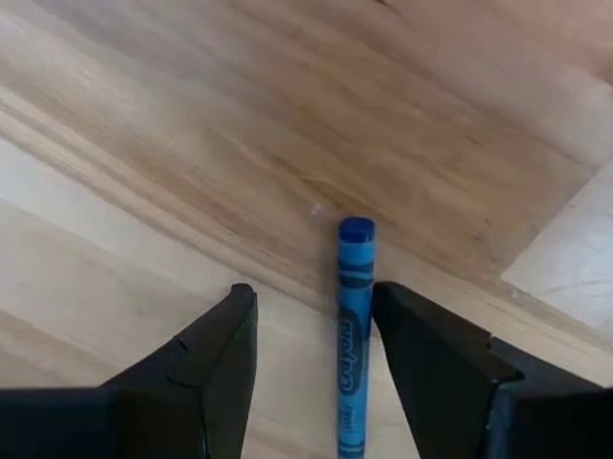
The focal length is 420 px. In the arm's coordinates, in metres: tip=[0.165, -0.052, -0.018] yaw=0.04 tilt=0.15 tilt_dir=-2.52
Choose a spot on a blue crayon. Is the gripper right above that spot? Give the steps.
Blue crayon: at (357, 228)
Spot straight below the gripper: (327, 300)
Offset right in the image ≈ 0.006 m
Offset up in the image ≈ 0.024 m
Image right, in the arm's axes = (cos(yaw), sin(yaw)) = (cos(0.04), sin(0.04)) = (0.999, 0.040)
Image up, in the arm's axes = (-sin(yaw), cos(yaw)) = (-0.040, 0.999)
Move = offset right · image right + offset up · image up = 0.006 · (0.999, 0.040) + 0.024 · (-0.040, 0.999) = (0.005, 0.024) m
New position = tip + move = (0.165, -0.052) + (0.005, 0.024) = (0.170, -0.028) m
Length of the move = √(0.005² + 0.024²) = 0.025 m
Lined up (within 0.02 m)? 0.025 ≥ 0.02, so no
